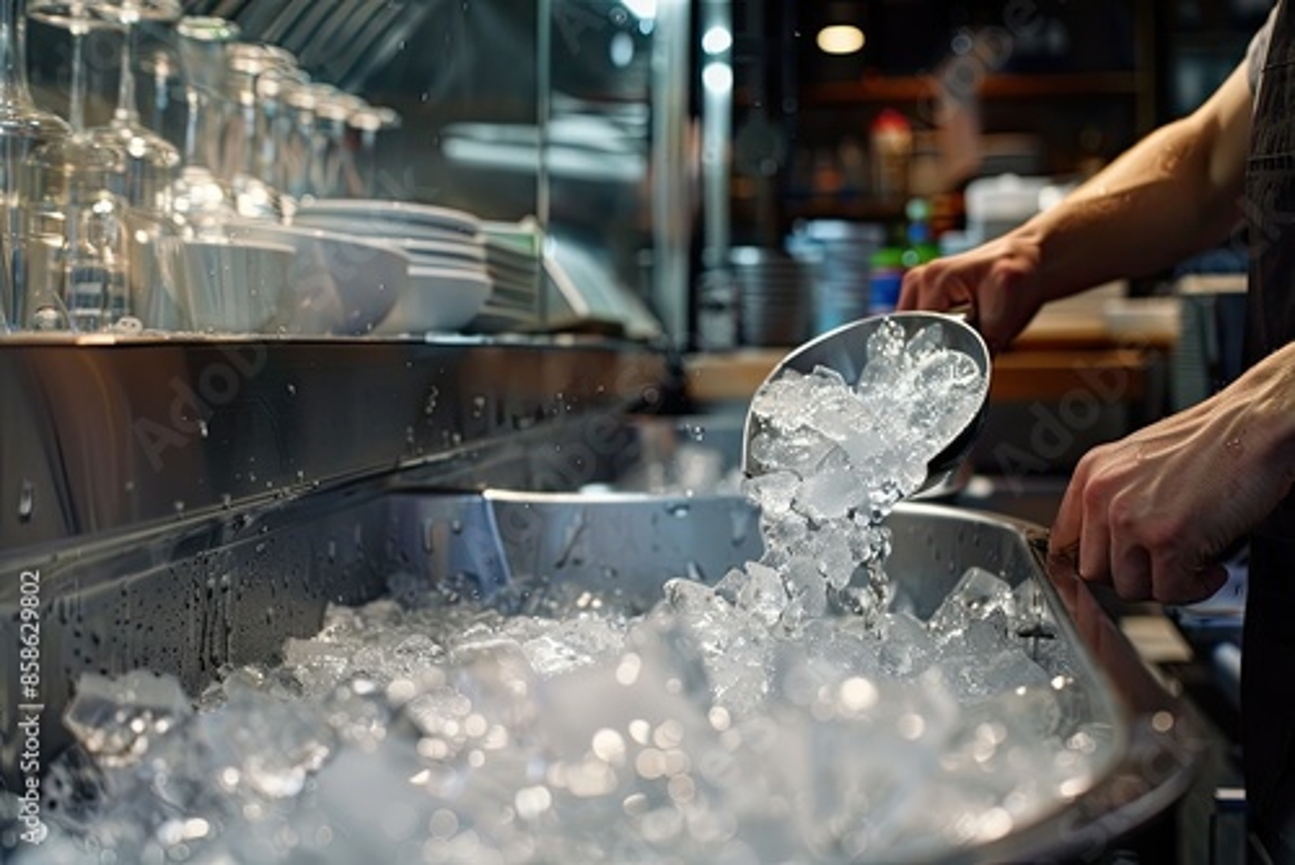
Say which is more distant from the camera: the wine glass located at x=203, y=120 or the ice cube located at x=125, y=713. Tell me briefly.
The wine glass, by depth.
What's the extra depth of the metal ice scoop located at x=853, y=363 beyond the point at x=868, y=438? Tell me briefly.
The metal ice scoop located at x=853, y=363 is 0.21 m farther back.
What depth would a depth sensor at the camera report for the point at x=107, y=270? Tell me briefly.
The depth is 1.22 m.
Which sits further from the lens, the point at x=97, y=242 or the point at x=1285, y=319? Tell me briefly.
The point at x=1285, y=319 is more distant.
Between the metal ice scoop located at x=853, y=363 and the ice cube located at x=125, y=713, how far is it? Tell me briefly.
Roughly 0.65 m.
